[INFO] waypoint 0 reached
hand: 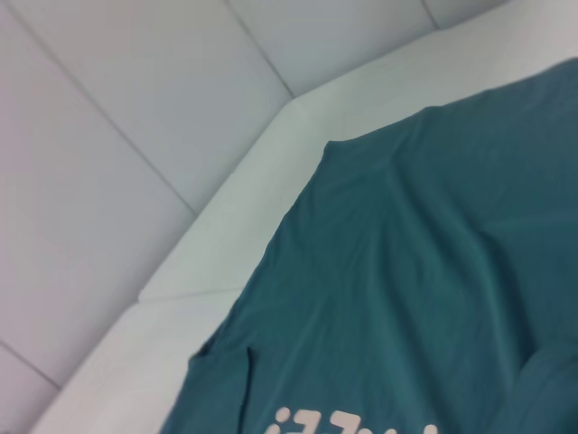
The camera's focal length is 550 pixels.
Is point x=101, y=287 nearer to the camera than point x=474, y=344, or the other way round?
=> Point x=474, y=344
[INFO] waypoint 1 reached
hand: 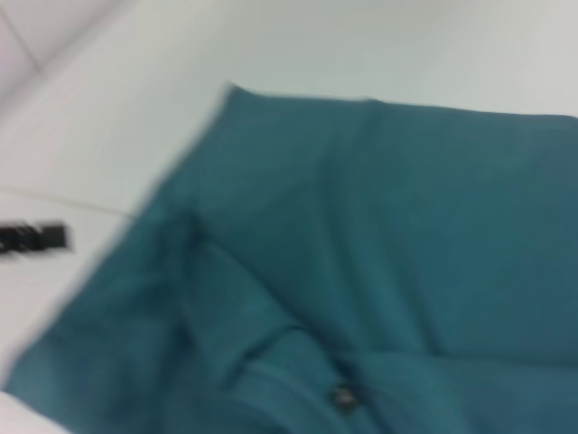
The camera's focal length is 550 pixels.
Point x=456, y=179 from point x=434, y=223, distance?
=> 5.4 centimeters
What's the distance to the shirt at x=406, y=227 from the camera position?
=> 44.8 centimeters
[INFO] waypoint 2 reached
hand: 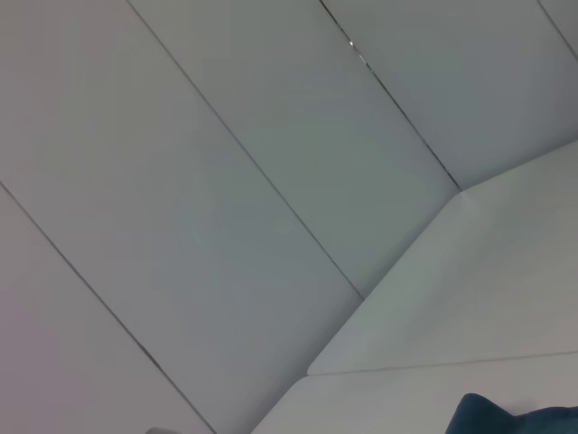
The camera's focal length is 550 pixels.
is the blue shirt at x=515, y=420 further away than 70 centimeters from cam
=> No
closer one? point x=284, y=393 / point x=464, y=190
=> Point x=284, y=393
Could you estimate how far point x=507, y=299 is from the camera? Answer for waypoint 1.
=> 37.6 centimeters
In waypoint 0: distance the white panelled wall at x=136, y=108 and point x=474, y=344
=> 83.4 centimeters
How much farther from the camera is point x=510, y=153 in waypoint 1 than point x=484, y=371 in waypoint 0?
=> 10.4 centimeters
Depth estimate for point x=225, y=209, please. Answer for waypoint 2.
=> 104.2 centimeters
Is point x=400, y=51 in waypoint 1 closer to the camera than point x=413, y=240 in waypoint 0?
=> No
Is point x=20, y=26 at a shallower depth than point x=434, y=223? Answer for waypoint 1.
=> No
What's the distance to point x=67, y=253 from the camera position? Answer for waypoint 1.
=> 56.4 centimeters
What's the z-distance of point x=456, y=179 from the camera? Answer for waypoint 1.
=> 47.1 centimeters
